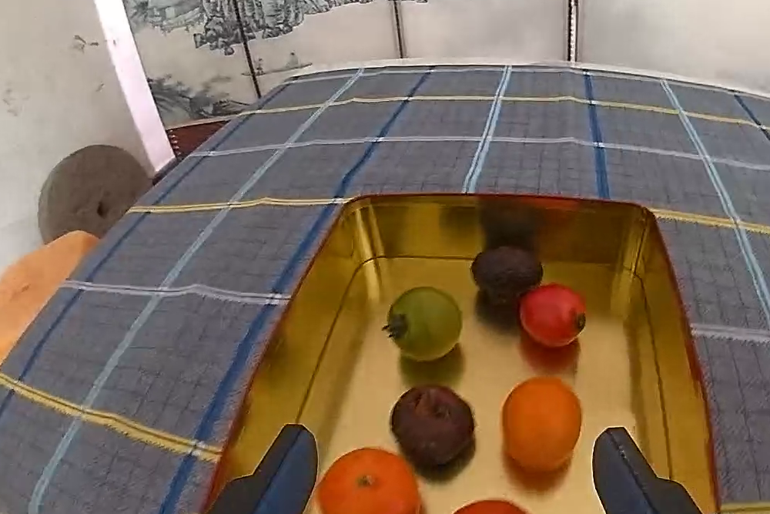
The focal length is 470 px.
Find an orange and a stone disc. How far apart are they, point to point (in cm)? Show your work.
Orange: pixel (542, 422), depth ≈ 17.9 cm
Stone disc: pixel (81, 186), depth ≈ 112.4 cm
Offset in the image plane ≈ 128.3 cm
Depth offset = 112.4 - 17.9 = 94.5 cm
Total distance = √(offset in the image plane² + depth offset²) = √(128.3² + 94.5²) = 159.3 cm
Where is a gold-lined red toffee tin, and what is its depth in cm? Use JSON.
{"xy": [677, 324], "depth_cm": 18.9}
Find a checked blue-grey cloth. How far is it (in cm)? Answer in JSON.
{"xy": [181, 324], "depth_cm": 27.1}
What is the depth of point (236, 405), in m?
0.227
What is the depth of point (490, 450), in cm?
20.3
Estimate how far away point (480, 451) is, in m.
0.203
